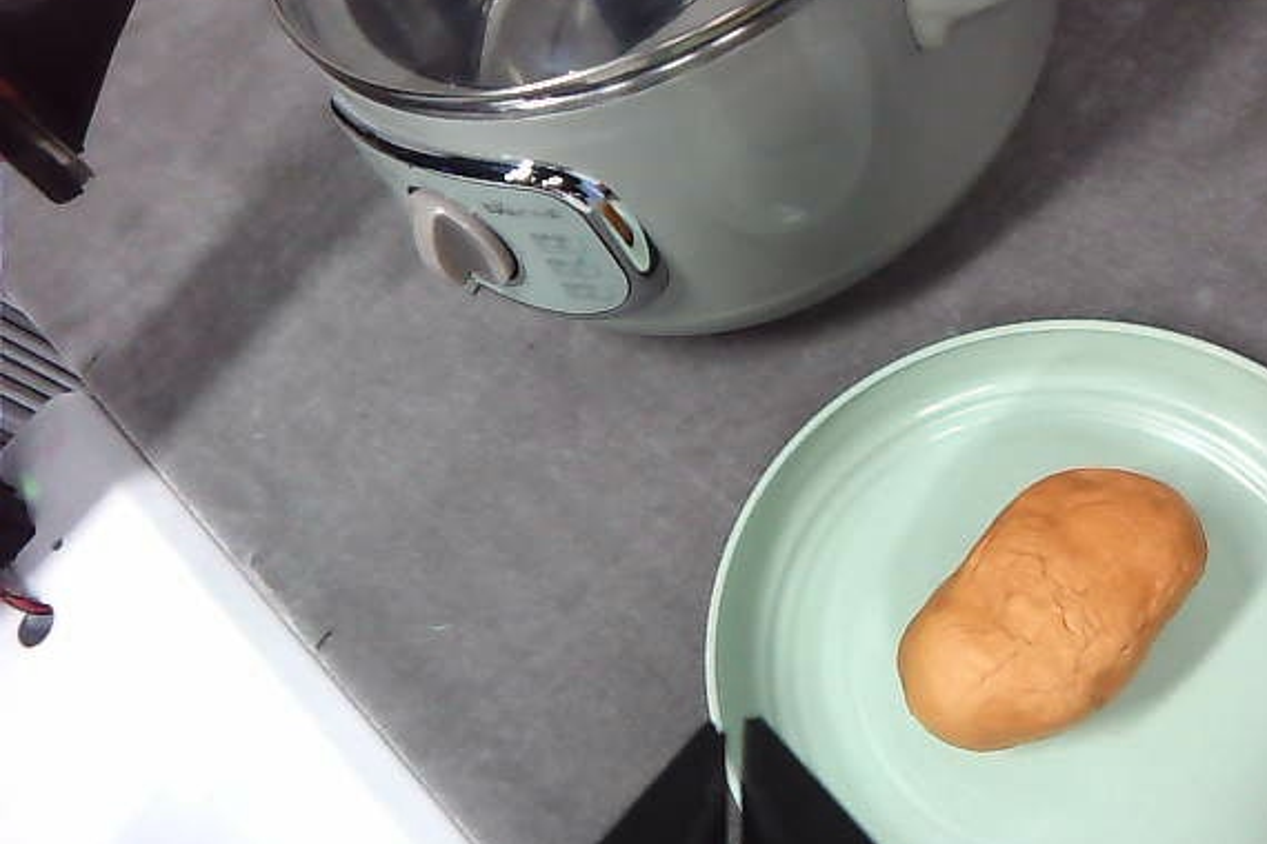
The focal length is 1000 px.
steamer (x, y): 734,185
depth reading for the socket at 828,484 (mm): Can't see any socket.
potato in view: True.
